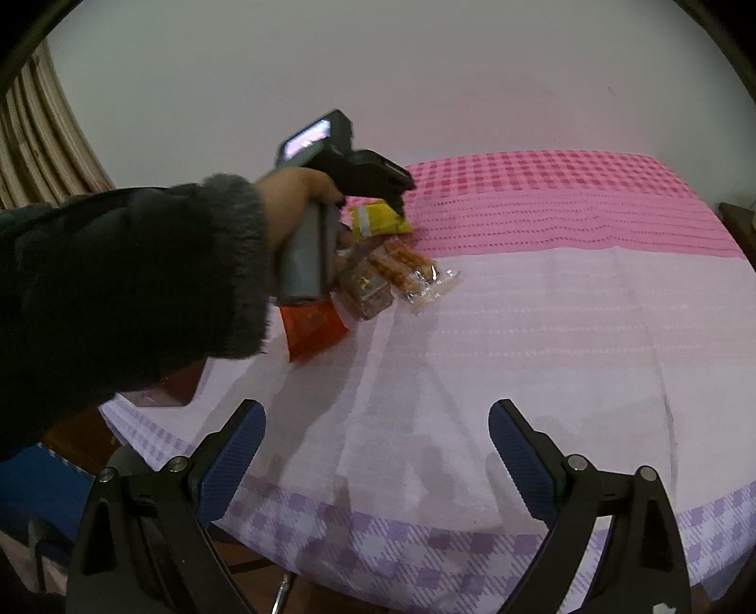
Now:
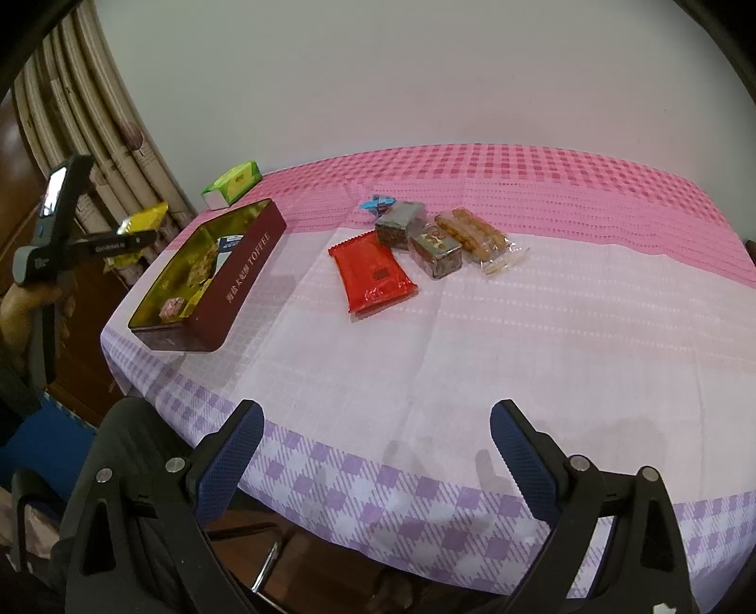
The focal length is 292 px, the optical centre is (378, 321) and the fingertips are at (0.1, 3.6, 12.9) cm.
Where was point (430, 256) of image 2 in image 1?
[358, 298]
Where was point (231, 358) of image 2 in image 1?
[200, 411]
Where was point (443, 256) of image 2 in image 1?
[370, 296]
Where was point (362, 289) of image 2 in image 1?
[300, 337]
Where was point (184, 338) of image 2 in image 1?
[160, 395]
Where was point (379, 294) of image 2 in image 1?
[315, 341]
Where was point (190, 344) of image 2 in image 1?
[165, 400]
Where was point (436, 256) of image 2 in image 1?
[362, 298]
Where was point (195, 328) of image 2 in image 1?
[166, 386]
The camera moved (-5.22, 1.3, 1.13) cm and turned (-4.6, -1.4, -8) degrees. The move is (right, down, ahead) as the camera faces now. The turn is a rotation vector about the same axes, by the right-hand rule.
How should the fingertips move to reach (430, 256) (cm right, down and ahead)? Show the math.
Match in image 1: (358, 298)
Lens distortion: small
Corrected for the turn = (358, 298) rotated by (4.6, 1.4, 8) degrees = (370, 272)
Disparity in x = 370 − 430 = -60 px
Pixels from centre = 370 − 378 = -8 px
Depth = (focal length × move right − pixels from centre × move ahead) / disparity = (292 × (-5.22) − (-8) × 1.13) / (-60) = (-1524.24 − (-9.04)) / (-60) = -1515.2 / (-60) = 25.3 cm
Right of the camera ≈ 4.7 cm
Down from the camera ≈ -5.7 cm
Offset = (right, down, depth) − fingertips = (4.7, -5.7, 25.3) − (0.1, 3.6, 12.9) = (4.6, -9.3, 12.4) cm
Would the fingertips close on that exact spot? no
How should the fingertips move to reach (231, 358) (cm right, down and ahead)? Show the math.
Match in image 1: (200, 411)
Lens distortion: too large to triangulate
Estimated depth ≈ 26.5 cm
Right of the camera ≈ -14.7 cm
Down from the camera ≈ 3.8 cm
Offset = (right, down, depth) − fingertips = (-14.7, 3.8, 26.5) − (0.1, 3.6, 12.9) = (-14.8, 0.2, 13.6) cm
Would the fingertips close on that exact spot? no
